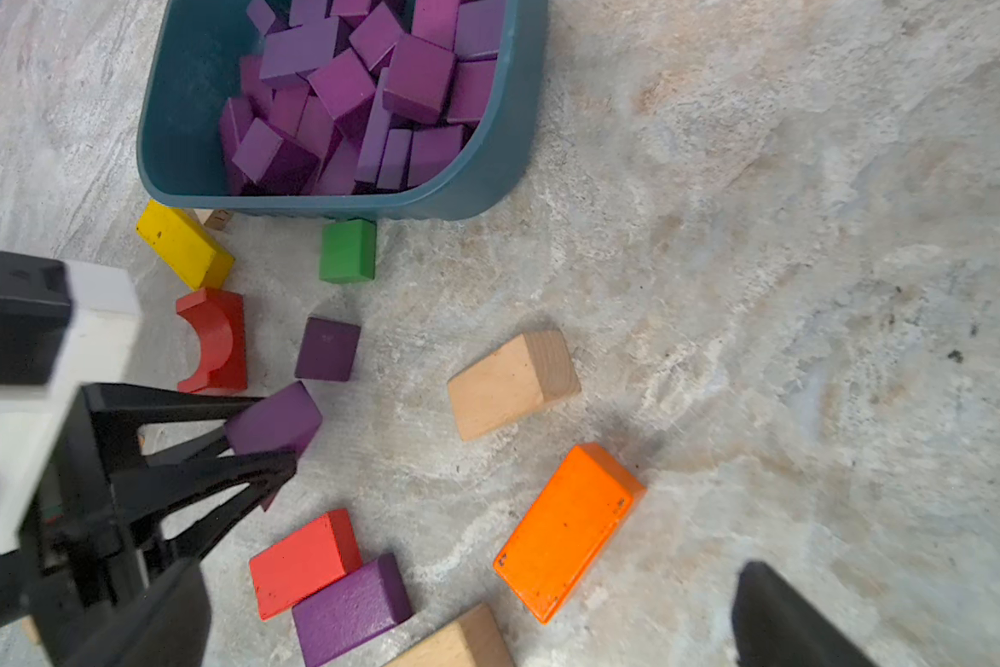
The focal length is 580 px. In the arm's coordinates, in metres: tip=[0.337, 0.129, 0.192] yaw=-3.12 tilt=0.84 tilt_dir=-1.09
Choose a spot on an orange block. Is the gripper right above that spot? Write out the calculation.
Orange block: pixel (591, 494)
Where the gripper would land: (669, 497)
Gap right in the image ~ -0.026 m
Gap up in the image ~ 0.003 m
Image right, in the arm's axes = (cos(yaw), sin(yaw)) = (cos(-3.12), sin(-3.12)) = (-1.000, -0.022)
Image up, in the arm's axes = (-sin(yaw), cos(yaw)) = (0.022, -1.000)
Move = gap right * image right + gap up * image up = -0.026 * (-1.000, -0.022) + 0.003 * (0.022, -1.000) = (0.026, -0.002) m
New position = tip + move = (0.337, 0.129) + (0.026, -0.002) = (0.363, 0.127) m
Length of the move = sqrt(0.026**2 + (-0.002)**2) = 0.026 m
Lined up (within 0.02 m)? 0.026 >= 0.02, so no
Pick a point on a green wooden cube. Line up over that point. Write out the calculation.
Green wooden cube: pixel (346, 238)
Where the gripper would land: (669, 497)
Gap right in the image ~ -0.169 m
Gap up in the image ~ 0.128 m
Image right, in the arm's axes = (cos(yaw), sin(yaw)) = (cos(-3.12), sin(-3.12)) = (-1.000, -0.022)
Image up, in the arm's axes = (-sin(yaw), cos(yaw)) = (0.022, -1.000)
Move = gap right * image right + gap up * image up = -0.169 * (-1.000, -0.022) + 0.128 * (0.022, -1.000) = (0.172, -0.124) m
New position = tip + move = (0.337, 0.129) + (0.172, -0.124) = (0.509, 0.005) m
Length of the move = sqrt(0.172**2 + (-0.124)**2) = 0.212 m
Lined up before moving (within 0.02 m)? 0.212 >= 0.02, so no
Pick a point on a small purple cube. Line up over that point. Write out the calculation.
Small purple cube: pixel (363, 604)
Where the gripper would land: (669, 497)
Gap right in the image ~ -0.150 m
Gap up in the image ~ -0.052 m
Image right, in the arm's axes = (cos(yaw), sin(yaw)) = (cos(-3.12), sin(-3.12)) = (-1.000, -0.022)
Image up, in the arm's axes = (-sin(yaw), cos(yaw)) = (0.022, -1.000)
Move = gap right * image right + gap up * image up = -0.150 * (-1.000, -0.022) + (-0.052) * (0.022, -1.000) = (0.149, 0.055) m
New position = tip + move = (0.337, 0.129) + (0.149, 0.055) = (0.486, 0.184) m
Length of the move = sqrt(0.149**2 + 0.055**2) = 0.159 m
Lined up before moving (within 0.02 m)? 0.159 >= 0.02, so no
